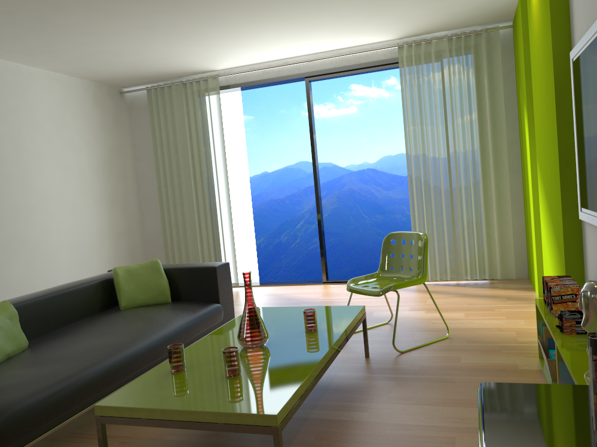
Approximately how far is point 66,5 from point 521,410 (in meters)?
3.96

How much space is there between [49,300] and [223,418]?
78.9 inches

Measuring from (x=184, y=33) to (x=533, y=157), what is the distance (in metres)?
3.28

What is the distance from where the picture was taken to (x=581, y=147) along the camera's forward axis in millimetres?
2825

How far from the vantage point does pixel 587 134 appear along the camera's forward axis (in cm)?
265

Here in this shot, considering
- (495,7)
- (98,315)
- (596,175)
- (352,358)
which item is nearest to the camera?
(596,175)

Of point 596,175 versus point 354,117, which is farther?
point 354,117

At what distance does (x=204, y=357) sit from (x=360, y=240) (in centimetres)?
984

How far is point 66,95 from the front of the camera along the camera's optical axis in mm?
5814

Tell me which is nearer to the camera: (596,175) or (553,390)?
(553,390)

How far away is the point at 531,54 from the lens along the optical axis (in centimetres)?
404

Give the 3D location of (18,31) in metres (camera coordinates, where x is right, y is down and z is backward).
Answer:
(-2.27, -1.56, -4.30)

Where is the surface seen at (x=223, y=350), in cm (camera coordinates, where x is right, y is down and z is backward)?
(-34, 58, -240)

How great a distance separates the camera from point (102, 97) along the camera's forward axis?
640 cm

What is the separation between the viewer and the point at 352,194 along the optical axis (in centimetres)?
1230

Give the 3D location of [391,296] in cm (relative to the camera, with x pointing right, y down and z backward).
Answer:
(93, 73, -528)

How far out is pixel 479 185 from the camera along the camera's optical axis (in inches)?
218

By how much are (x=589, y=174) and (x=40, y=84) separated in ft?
16.9

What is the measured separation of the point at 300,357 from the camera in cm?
255

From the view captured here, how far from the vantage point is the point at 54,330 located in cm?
348

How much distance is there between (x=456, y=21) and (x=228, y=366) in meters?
4.25

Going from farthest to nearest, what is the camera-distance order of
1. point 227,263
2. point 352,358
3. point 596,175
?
1. point 227,263
2. point 352,358
3. point 596,175

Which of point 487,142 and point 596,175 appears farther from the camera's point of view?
point 487,142
